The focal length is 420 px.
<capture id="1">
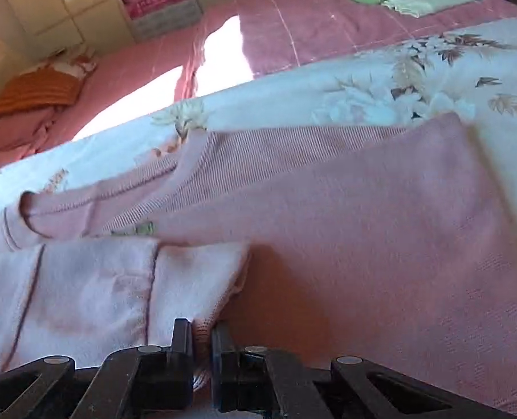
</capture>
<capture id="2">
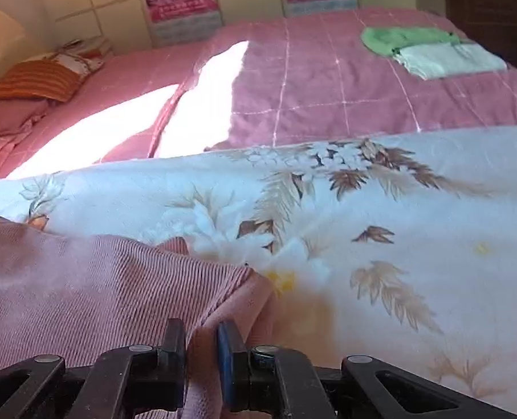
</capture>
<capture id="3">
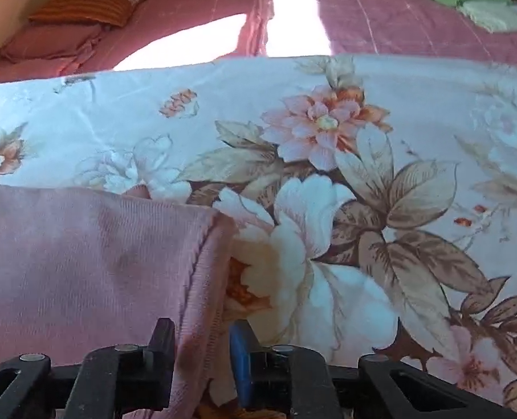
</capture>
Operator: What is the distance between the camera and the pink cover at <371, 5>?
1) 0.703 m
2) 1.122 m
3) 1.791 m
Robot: 2)
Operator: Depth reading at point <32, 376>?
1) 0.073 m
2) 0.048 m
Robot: 1)
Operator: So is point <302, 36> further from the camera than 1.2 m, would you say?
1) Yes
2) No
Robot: 2)
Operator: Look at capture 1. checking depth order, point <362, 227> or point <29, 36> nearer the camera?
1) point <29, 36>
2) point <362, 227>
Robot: 2)
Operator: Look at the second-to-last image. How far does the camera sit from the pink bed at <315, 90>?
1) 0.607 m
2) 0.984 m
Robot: 2)
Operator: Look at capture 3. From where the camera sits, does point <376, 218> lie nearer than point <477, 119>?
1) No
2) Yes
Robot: 2)
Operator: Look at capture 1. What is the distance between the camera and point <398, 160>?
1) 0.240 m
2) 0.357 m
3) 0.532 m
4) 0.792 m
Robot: 1)
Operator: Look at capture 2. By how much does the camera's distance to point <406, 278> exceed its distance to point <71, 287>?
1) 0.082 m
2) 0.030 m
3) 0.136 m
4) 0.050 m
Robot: 2)
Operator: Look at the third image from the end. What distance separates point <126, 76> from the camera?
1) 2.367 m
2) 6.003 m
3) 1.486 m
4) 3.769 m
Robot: 3)
